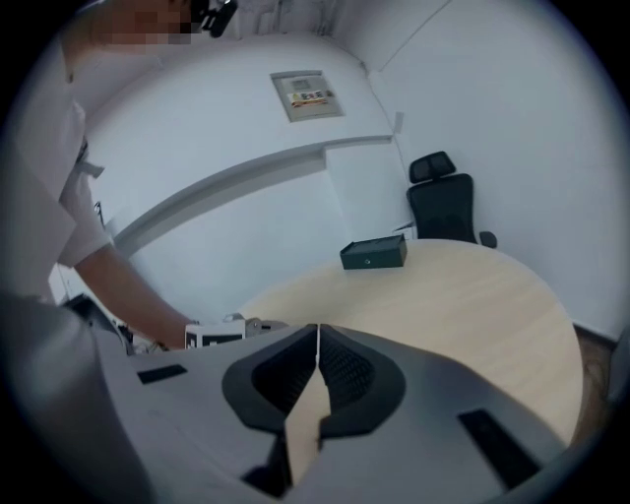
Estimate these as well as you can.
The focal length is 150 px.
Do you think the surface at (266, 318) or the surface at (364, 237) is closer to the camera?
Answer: surface at (266, 318)
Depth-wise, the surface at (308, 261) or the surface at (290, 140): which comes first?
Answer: surface at (290, 140)
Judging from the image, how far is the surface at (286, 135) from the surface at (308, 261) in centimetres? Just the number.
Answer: 90.5
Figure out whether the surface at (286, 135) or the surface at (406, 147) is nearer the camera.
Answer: surface at (286, 135)
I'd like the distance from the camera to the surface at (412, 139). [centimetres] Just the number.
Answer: 93.3
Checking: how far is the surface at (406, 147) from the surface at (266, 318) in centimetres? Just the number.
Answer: 157.8
